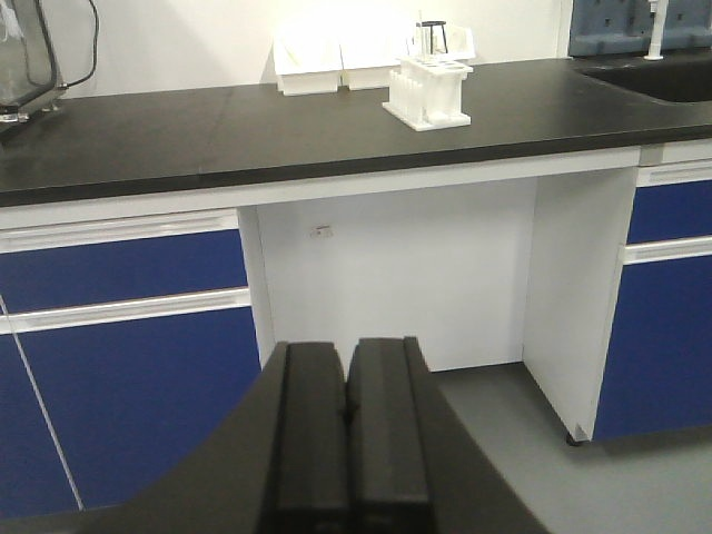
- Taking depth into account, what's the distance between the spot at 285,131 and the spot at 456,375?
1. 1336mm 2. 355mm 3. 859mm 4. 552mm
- 3
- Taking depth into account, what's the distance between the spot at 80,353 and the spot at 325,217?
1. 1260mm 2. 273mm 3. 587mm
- 3
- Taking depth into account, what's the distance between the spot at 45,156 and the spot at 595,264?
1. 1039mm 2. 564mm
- 1
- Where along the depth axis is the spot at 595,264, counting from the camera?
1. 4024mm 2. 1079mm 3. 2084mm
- 2
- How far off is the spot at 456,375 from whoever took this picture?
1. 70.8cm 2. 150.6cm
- 2
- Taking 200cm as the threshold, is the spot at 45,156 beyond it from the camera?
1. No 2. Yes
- 1
